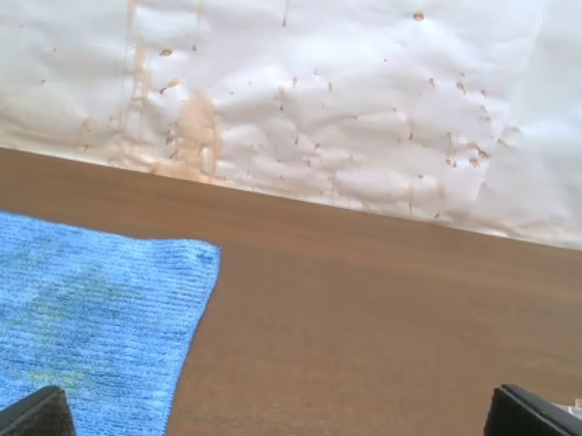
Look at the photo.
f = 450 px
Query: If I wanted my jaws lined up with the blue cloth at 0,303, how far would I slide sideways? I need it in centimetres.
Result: 22.4 cm to the left
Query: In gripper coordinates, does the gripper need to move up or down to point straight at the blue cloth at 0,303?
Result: down
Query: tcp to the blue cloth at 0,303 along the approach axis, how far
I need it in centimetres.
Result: approximately 20.8 cm
